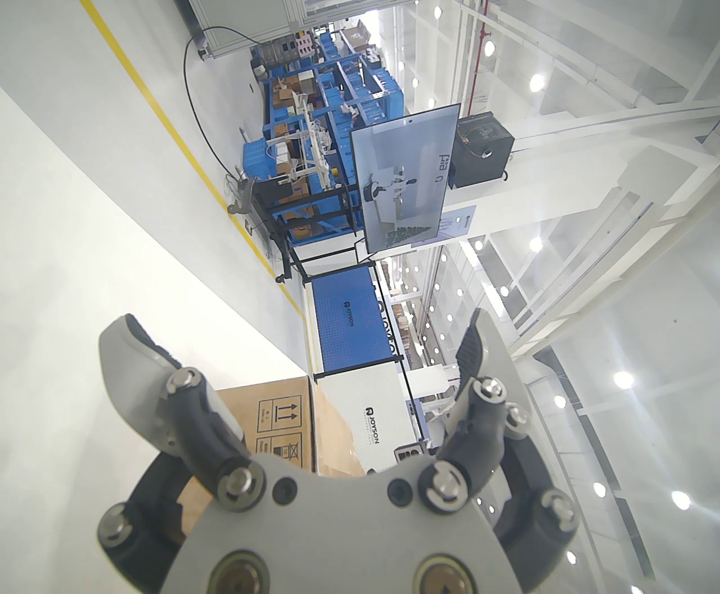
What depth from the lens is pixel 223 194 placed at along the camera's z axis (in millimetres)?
2070

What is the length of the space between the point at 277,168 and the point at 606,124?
4.04 metres

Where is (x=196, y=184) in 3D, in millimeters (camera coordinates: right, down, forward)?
(-962, -765, 1720)

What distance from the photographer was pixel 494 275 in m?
5.34

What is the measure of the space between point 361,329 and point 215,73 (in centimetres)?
313.8

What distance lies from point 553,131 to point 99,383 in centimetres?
462.1

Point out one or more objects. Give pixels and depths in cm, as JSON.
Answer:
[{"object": "white table", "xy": [85, 253], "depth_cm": 23.0}, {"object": "cardboard box", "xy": [281, 418], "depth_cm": 27.9}, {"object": "hanging screen", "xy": [405, 174], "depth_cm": 233.7}]

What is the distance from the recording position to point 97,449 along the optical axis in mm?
196

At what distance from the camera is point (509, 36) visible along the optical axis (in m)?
3.57

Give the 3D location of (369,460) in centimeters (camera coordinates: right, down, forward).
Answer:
(27.0, 166.7, 280.0)

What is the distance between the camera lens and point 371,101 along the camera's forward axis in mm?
3693

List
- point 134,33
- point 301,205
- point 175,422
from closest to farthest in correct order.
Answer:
point 175,422 < point 134,33 < point 301,205

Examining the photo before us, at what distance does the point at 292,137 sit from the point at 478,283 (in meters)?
4.40

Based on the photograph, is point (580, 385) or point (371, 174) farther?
point (580, 385)

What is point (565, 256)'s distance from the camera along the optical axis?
13.417ft

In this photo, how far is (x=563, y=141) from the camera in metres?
3.19

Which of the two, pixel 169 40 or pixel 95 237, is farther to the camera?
pixel 169 40

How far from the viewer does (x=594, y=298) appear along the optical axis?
4.03 meters
